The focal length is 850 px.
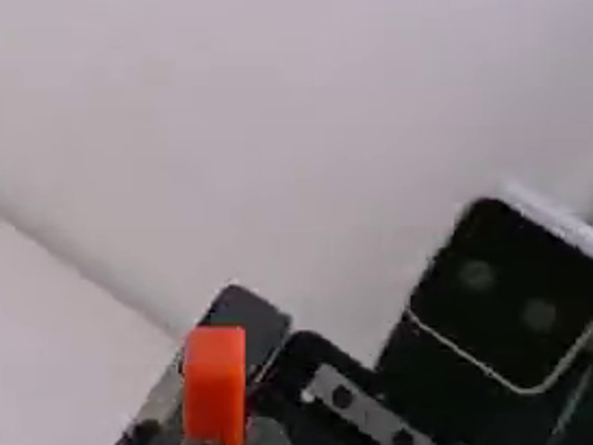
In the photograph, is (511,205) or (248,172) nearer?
(511,205)

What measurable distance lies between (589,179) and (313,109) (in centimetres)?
30.4

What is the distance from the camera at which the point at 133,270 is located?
38.38 inches

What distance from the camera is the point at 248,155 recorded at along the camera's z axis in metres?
0.92

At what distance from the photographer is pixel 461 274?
223 millimetres

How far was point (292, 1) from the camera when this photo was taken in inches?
33.81

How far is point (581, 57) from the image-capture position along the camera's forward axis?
0.88 meters

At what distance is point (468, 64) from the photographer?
882 millimetres

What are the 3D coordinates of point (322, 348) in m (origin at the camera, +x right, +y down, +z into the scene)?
(0.007, 0.035, 0.244)

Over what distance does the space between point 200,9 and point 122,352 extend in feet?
1.22

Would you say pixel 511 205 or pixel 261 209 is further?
pixel 261 209

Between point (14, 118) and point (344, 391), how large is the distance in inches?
30.01

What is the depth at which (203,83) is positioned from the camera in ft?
2.93

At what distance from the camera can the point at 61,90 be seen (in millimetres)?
898

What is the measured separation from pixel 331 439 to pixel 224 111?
696mm

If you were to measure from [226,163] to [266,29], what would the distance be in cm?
15.4

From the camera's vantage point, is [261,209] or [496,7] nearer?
[496,7]

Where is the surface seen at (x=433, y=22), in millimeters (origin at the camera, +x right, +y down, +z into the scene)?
(138, -204, 866)

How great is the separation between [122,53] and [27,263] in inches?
9.94

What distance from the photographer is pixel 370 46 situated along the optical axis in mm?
877

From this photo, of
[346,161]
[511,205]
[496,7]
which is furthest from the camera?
[346,161]

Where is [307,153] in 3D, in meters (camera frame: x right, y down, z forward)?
(0.010, -0.076, 0.922)

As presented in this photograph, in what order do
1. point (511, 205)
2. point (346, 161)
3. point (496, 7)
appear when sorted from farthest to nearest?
1. point (346, 161)
2. point (496, 7)
3. point (511, 205)
